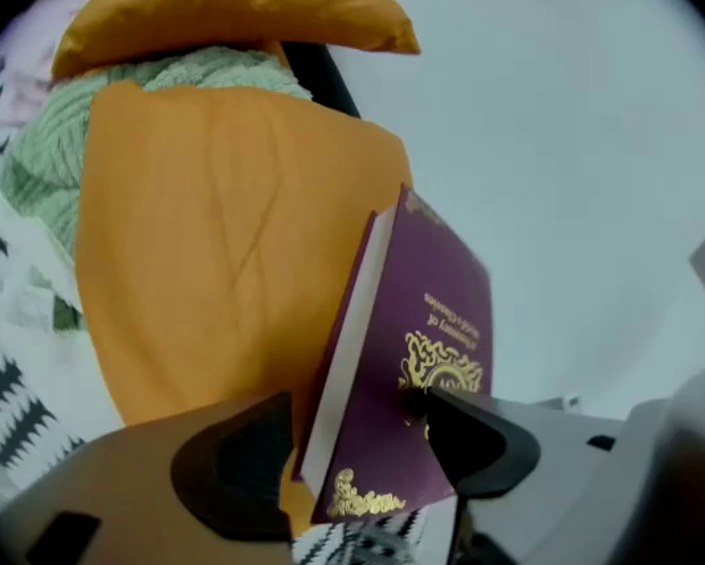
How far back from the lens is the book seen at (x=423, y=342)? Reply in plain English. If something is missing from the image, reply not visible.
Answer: The camera is 4.6 inches from the book seen at (x=423, y=342).
